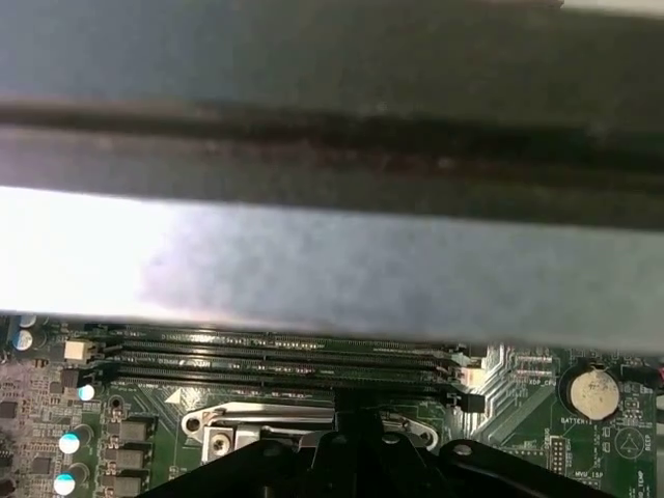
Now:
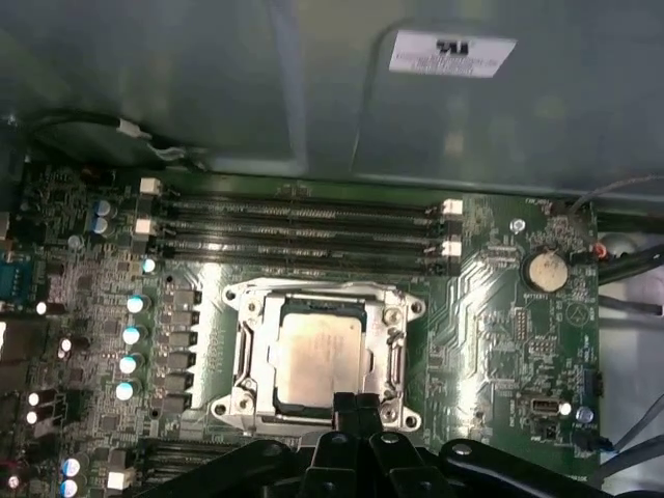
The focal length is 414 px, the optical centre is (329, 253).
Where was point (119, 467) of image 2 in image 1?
out of view
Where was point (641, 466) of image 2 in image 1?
out of view
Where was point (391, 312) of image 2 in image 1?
hidden
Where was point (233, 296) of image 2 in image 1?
[196, 425]
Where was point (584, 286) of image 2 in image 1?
[638, 407]
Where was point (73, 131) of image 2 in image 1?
out of view
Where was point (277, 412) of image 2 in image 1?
out of view
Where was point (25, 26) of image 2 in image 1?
out of view
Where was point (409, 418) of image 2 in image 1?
out of view
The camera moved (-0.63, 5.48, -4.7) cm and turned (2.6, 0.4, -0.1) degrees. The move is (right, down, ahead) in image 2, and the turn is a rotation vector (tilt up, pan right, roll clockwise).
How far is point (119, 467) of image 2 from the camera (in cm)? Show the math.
In image 1: out of view, so can't triangulate
Estimated depth ~ 17.9 cm
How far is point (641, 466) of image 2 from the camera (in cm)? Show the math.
In image 1: out of view, so can't triangulate
Estimated depth ~ 21.5 cm
